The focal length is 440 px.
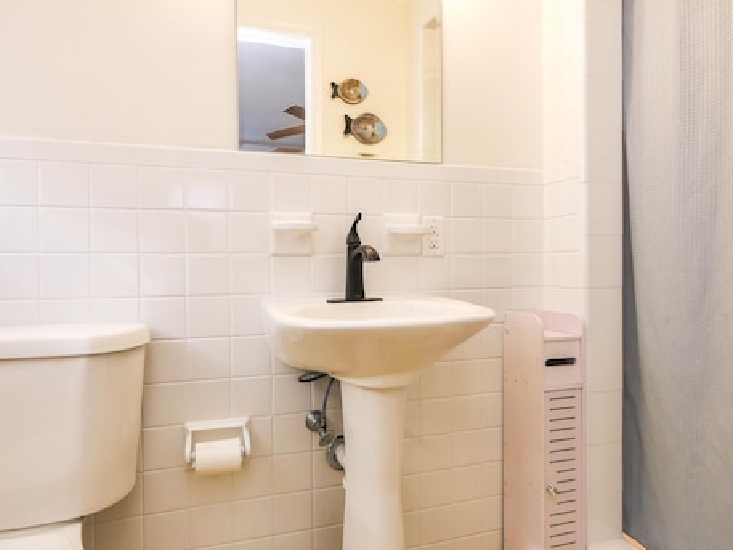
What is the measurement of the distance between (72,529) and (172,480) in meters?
0.25

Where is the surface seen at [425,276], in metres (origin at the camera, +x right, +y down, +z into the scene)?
(0.17, 0.00, 1.31)

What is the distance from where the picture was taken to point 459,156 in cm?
137

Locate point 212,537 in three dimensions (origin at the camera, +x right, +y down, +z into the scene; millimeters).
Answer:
(-402, 682, 1097)

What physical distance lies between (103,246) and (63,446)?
459 mm

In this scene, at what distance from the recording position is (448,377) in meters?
1.33

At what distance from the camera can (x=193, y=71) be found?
3.60ft

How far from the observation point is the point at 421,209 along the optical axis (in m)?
1.32

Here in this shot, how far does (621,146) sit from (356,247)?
2.86 feet

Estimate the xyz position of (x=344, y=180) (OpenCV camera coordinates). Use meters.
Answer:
(-0.07, -0.27, 1.23)

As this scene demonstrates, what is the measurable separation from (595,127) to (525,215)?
0.31 m

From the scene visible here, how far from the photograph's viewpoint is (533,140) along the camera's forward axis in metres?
1.47

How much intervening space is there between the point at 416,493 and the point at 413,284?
615 millimetres

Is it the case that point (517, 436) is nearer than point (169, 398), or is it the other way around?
point (169, 398)

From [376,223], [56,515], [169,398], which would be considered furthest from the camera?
[376,223]

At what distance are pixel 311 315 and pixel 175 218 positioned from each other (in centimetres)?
43

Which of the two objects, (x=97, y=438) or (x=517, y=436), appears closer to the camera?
(x=97, y=438)

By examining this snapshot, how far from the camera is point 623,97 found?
137 centimetres

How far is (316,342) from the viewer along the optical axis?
824 mm

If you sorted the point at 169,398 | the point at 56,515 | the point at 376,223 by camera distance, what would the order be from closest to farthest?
1. the point at 56,515
2. the point at 169,398
3. the point at 376,223

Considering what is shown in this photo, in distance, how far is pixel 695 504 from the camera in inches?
45.6

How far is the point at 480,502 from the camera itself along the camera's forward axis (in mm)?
1370

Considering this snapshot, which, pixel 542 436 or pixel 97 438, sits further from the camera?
pixel 542 436
